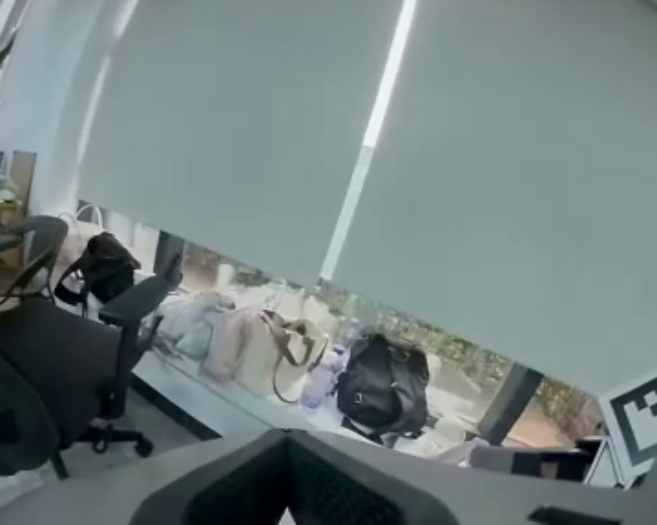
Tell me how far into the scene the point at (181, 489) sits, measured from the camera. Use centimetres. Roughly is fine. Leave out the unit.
5
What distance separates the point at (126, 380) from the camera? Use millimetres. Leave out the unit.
528
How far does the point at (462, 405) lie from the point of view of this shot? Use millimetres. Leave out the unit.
1142
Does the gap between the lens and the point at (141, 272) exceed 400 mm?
yes
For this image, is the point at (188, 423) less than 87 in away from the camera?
yes
